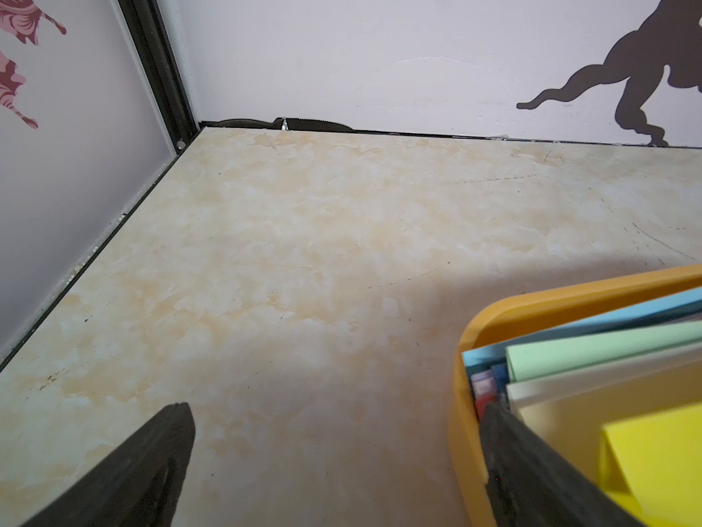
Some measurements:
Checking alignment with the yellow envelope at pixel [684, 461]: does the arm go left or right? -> I'd say right.
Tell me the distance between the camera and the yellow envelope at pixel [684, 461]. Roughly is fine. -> Close to 8 centimeters.
